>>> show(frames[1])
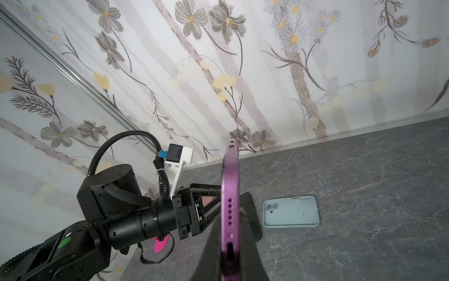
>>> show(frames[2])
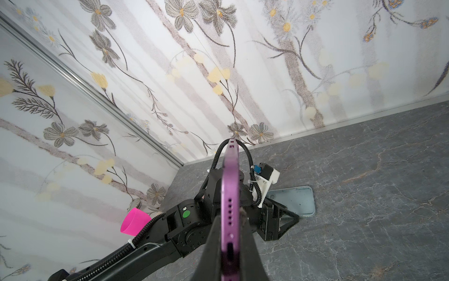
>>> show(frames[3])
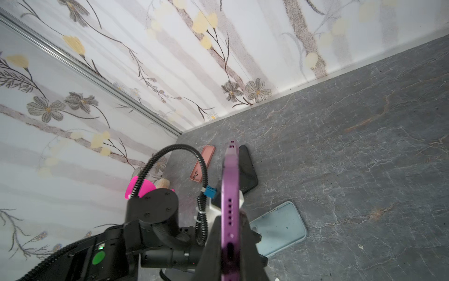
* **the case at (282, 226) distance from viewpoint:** 35.4 centimeters.
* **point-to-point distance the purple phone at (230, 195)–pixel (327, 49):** 53.5 centimeters.
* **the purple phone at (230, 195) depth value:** 6.8 centimeters.
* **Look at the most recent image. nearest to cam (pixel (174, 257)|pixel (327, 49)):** Pixel (174, 257).
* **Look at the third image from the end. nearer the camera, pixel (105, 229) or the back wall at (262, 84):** Pixel (105, 229).
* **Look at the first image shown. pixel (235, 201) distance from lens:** 6.9 centimeters.
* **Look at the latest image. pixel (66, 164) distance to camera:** 63.0 centimeters.
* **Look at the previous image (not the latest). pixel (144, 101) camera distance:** 73.2 centimeters.
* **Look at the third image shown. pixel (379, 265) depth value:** 24.1 centimeters.
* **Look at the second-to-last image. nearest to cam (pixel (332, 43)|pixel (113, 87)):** Pixel (332, 43).
